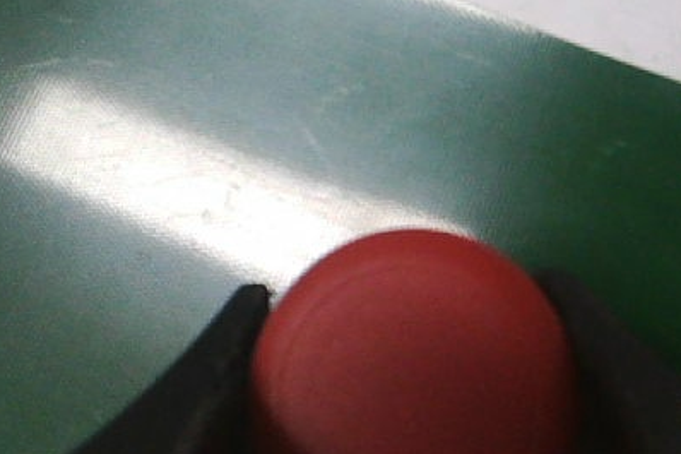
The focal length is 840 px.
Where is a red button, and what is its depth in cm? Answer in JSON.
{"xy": [414, 403], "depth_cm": 8.8}
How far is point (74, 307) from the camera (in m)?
0.171
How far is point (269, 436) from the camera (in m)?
0.090
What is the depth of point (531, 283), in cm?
9.8
